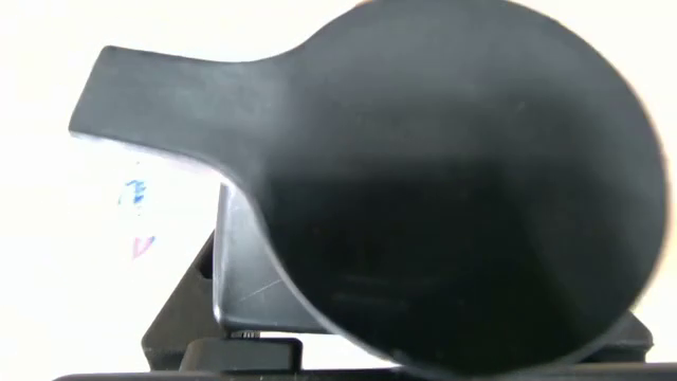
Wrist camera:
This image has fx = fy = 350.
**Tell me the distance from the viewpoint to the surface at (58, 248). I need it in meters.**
0.265

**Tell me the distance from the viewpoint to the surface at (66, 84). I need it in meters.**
0.277

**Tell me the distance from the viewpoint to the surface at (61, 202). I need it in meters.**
0.269

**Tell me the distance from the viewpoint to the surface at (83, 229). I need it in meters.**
0.266

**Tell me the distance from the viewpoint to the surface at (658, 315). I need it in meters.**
0.252

